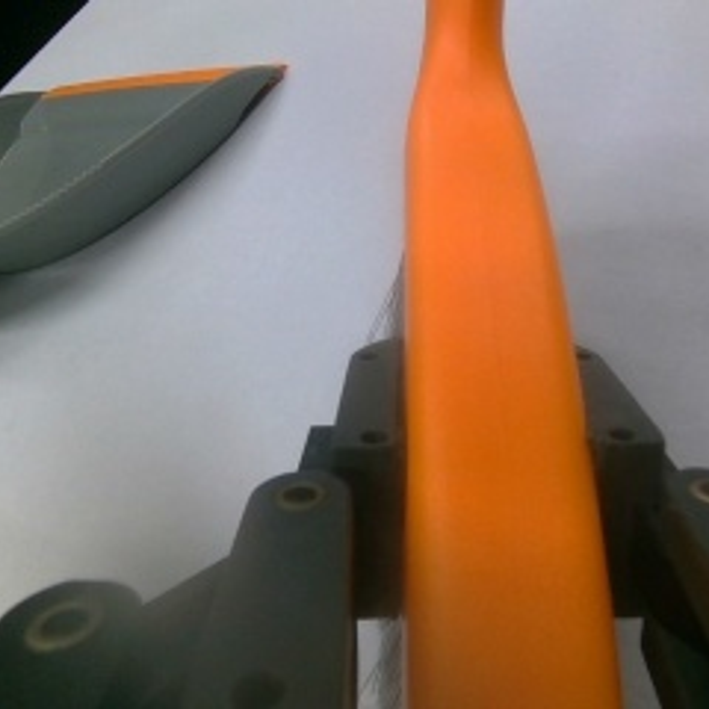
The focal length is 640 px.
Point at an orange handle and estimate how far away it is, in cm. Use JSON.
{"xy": [506, 583], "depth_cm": 6.7}
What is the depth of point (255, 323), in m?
0.196
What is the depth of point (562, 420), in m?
0.077
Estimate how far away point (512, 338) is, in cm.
8.1
